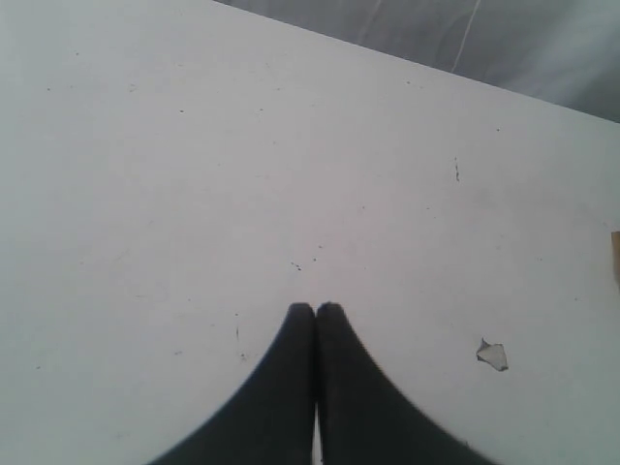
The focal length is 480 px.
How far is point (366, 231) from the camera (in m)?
0.370
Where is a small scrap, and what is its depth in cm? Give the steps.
Pixel: (491, 354)
Edge pixels: (479, 348), (506, 360)
Apparent span = √((506 - 479)² + (360 - 348)²) = 30 px
Real span ≈ 1.8 cm
Distance = focal length · real span / apparent span = 480 · 1.8 / 30 = 28.8 cm
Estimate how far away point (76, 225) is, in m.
0.309
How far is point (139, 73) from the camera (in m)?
0.476
